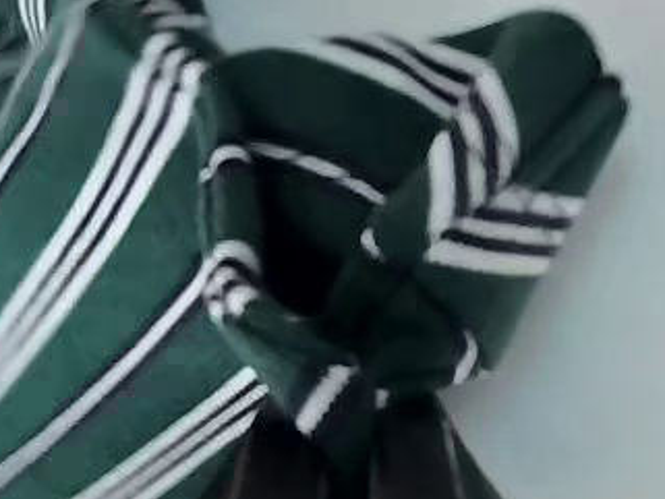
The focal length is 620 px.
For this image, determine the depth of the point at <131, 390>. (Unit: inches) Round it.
Approximately 4in.
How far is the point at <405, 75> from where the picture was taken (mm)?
98mm from the camera.
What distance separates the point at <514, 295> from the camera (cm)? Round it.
9cm from the camera.
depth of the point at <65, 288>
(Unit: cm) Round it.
The point at <65, 288> sits about 12cm away.
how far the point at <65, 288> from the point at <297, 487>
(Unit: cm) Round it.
Around 8cm.
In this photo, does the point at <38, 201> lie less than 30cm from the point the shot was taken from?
Yes.
